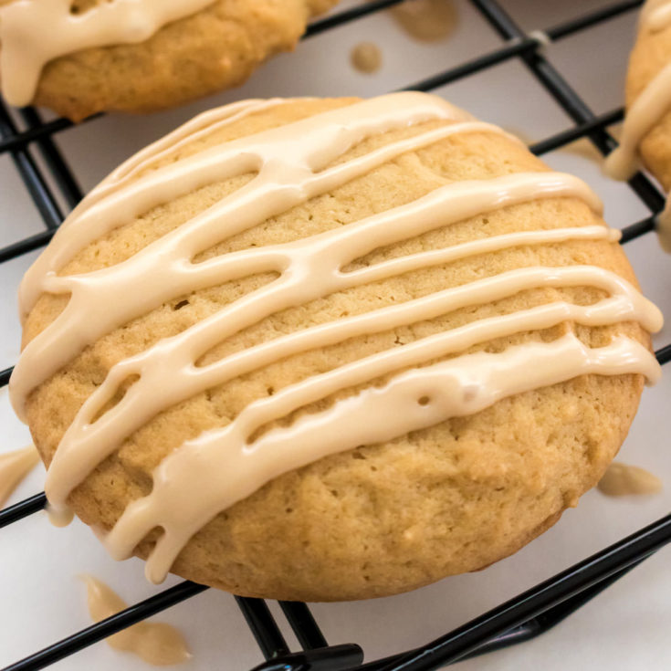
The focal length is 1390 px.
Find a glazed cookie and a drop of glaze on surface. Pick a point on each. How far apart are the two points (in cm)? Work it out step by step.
Glazed cookie: at (330, 349), depth ~ 15.2 cm
Drop of glaze on surface: at (628, 481), depth ~ 18.1 cm
Gap in the image plane ~ 4.3 cm
Depth gap = 18.1 - 15.2 = 2.9 cm
Distance = sqrt(gap in the image plane**2 + depth gap**2) = sqrt(4.3**2 + 2.9**2) = 5.2 cm
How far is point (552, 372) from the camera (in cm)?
15.3
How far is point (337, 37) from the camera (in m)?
0.224
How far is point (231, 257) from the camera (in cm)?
15.5
